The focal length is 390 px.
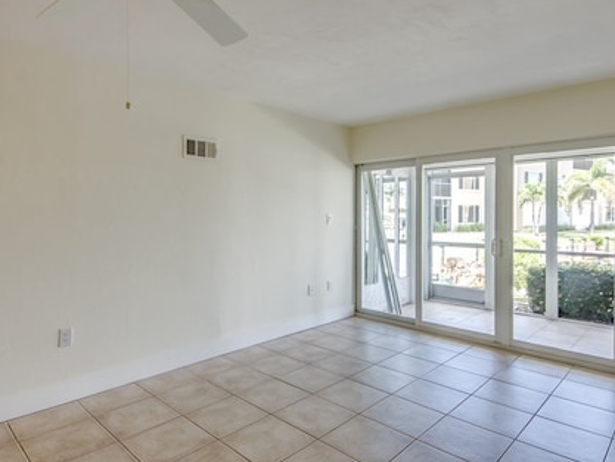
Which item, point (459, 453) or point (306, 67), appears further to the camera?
point (306, 67)

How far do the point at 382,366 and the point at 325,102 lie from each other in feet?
8.99

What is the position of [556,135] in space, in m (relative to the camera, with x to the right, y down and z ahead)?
(2.35, -0.91, 3.78)

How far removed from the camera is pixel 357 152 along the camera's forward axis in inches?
212

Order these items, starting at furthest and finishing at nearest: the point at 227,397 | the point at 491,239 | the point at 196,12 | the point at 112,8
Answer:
the point at 491,239, the point at 227,397, the point at 112,8, the point at 196,12

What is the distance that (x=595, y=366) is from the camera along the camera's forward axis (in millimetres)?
3719

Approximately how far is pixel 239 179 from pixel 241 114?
684 mm

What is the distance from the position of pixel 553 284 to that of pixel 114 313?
171 inches

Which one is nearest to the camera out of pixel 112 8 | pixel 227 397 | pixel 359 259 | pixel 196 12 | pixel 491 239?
pixel 196 12

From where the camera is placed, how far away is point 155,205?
3.42 meters

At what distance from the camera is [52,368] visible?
113 inches

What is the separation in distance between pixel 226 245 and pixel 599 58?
138 inches

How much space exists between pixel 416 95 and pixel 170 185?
2564mm

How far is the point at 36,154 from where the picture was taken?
2759 millimetres

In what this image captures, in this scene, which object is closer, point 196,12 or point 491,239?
point 196,12

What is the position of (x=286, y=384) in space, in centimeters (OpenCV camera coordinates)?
(-18, 128, 330)

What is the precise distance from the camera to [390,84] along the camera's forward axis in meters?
3.64

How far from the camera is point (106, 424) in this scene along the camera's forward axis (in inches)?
104

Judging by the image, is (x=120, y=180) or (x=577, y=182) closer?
(x=120, y=180)

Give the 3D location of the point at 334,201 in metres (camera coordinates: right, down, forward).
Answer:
(0.34, -0.40, 5.23)

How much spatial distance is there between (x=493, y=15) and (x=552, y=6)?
0.31m

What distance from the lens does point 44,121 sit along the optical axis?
2800mm

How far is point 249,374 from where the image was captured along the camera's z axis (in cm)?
349
